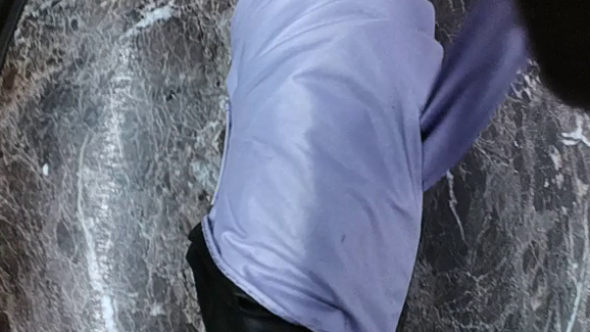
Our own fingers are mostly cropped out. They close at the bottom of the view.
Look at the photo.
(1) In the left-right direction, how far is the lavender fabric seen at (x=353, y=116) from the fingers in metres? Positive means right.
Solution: 0.015
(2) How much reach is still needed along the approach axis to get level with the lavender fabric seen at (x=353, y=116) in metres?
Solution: 0.015
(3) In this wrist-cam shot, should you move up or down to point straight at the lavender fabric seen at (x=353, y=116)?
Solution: up
